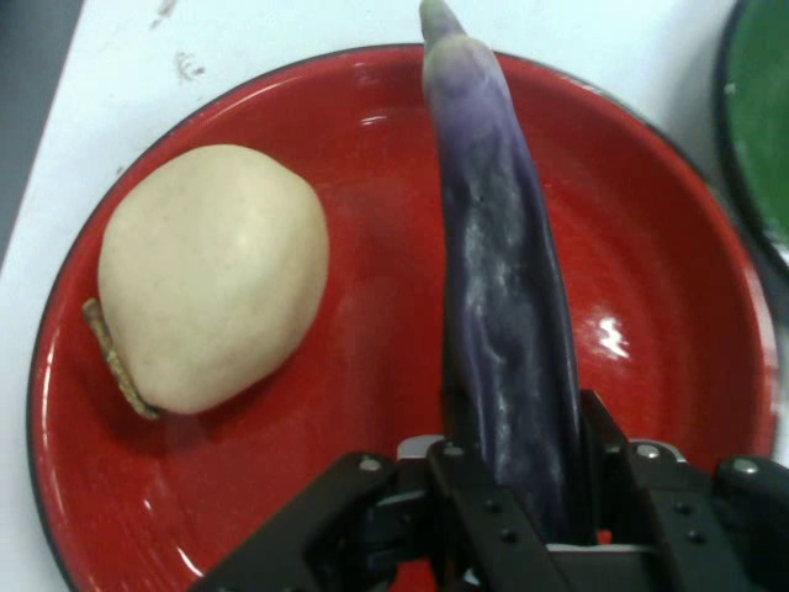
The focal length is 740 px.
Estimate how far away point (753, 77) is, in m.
0.273
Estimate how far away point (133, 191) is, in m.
0.242
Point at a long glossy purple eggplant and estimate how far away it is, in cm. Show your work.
Position in the image: (501, 283)
Opposite edges: (445, 280), (558, 264)
Span in the image = sqrt((558 - 445)^2 + (280 - 264)^2) = 114 px
True span: about 2.7 cm
Distance = focal length * true span / span in the image = 740 * 2.7 / 114 = 17.5 cm
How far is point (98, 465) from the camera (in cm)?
25.4
